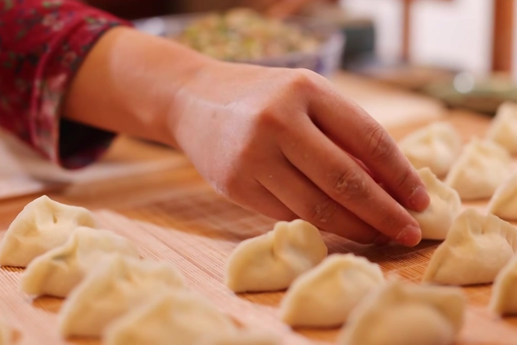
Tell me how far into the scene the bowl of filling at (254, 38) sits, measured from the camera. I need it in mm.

855

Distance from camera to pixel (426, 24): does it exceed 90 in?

no

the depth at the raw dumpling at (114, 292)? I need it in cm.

54.2

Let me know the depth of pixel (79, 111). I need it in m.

0.722

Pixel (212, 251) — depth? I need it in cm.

62.5

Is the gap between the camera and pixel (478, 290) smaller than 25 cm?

no

